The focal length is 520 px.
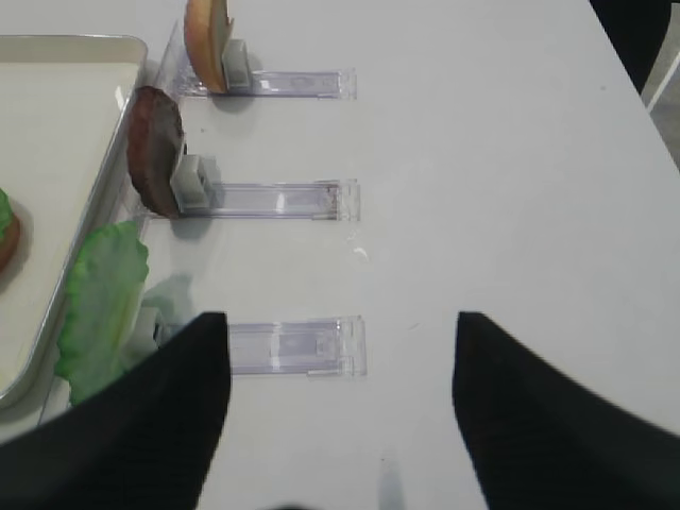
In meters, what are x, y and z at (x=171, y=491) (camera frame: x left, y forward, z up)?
(0.028, 0.085, -0.041)

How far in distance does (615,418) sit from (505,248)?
0.327m

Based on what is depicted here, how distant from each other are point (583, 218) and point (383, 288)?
6.79 inches

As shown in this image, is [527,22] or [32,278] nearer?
[32,278]

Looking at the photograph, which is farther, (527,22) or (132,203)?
(527,22)

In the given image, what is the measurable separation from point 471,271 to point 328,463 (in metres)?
0.166

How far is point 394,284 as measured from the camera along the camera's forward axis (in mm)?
371

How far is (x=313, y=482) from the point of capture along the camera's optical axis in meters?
0.294

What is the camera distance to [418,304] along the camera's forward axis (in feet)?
1.185

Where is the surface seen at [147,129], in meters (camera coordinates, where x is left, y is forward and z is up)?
(0.125, 0.333, 0.070)

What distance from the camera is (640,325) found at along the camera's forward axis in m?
0.354

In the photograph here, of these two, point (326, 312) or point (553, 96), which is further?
point (553, 96)

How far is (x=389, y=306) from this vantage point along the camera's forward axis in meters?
0.360

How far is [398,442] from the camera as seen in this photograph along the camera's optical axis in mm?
307

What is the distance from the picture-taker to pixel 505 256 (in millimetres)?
386

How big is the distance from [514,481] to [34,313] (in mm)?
357

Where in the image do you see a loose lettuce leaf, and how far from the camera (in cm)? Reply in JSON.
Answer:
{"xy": [101, 298], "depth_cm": 27.1}

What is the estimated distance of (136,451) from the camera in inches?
2.76
